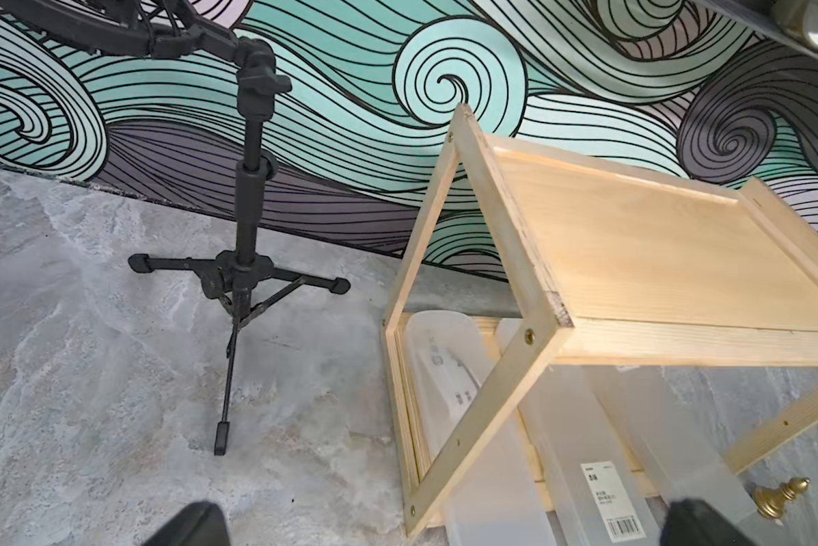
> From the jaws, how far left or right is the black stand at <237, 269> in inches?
left: 6.2
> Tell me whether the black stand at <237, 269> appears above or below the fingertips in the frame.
above
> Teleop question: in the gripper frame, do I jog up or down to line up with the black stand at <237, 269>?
down
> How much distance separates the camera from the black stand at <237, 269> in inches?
13.8
